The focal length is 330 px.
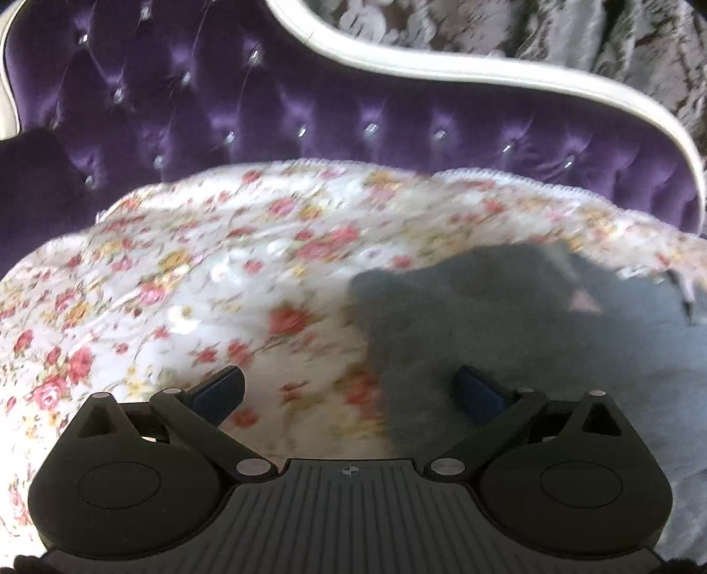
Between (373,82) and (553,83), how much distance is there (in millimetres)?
245

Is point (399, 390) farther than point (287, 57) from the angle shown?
No

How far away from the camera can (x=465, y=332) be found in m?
0.159

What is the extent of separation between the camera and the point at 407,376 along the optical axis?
0.140m

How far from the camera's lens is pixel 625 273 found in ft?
0.691

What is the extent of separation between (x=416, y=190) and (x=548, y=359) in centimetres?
20.7

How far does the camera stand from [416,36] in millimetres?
350

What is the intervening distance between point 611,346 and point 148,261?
32.4 centimetres

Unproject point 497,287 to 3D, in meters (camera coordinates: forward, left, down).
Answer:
(0.187, -0.091, -0.005)

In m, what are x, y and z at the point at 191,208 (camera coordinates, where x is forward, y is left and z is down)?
(0.296, 0.157, -0.088)

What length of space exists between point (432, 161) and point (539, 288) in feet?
0.840

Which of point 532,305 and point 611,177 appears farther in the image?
point 611,177

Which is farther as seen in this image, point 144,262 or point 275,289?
point 144,262

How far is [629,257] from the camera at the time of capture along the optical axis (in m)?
0.237

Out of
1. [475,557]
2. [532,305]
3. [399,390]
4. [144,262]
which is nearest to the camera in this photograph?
[475,557]

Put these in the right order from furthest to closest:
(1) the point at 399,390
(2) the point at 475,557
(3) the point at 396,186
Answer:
(3) the point at 396,186 → (1) the point at 399,390 → (2) the point at 475,557

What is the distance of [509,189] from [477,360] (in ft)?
0.847

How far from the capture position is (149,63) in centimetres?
28.1

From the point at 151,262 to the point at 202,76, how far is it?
274 mm

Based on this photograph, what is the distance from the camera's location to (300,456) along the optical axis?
11.7 cm

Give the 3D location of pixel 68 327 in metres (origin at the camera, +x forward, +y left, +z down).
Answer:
(0.161, 0.189, 0.021)

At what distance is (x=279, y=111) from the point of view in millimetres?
359

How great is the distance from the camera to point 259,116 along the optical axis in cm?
36.0
